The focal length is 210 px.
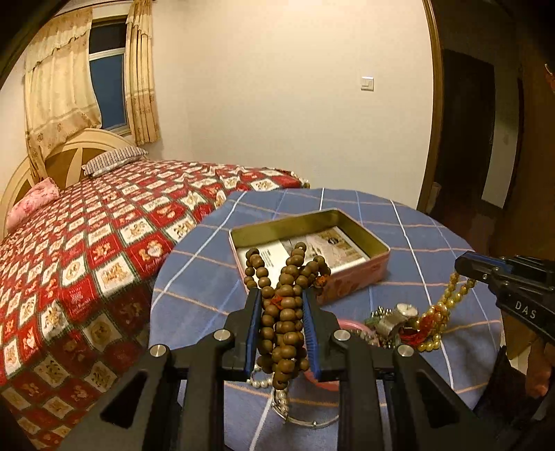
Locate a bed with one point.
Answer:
(104, 250)

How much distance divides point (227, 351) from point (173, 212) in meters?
0.491

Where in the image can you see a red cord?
(426, 327)

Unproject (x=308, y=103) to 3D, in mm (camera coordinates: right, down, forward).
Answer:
(212, -990, 1330)

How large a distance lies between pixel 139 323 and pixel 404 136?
155.0 cm

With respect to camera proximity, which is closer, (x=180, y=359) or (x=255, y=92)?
(x=180, y=359)

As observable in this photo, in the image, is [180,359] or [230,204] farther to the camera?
[230,204]

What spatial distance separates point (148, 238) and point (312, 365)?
44.8 cm

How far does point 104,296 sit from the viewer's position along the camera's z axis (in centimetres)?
27.8

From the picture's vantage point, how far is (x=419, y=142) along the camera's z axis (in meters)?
1.031

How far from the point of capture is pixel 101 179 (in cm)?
113.4

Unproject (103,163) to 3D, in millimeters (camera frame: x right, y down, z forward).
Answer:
(-1507, -645, 1273)

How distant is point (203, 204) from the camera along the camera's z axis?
0.512m

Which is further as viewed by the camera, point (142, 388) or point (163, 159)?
point (163, 159)

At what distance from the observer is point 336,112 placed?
1.252 meters

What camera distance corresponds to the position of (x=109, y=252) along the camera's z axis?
0.351m

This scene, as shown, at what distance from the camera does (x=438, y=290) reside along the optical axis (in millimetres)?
250

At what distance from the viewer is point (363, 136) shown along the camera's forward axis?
124.2 centimetres

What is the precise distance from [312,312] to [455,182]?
226.4 cm

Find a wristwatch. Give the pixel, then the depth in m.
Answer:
(398, 314), 0.198 m
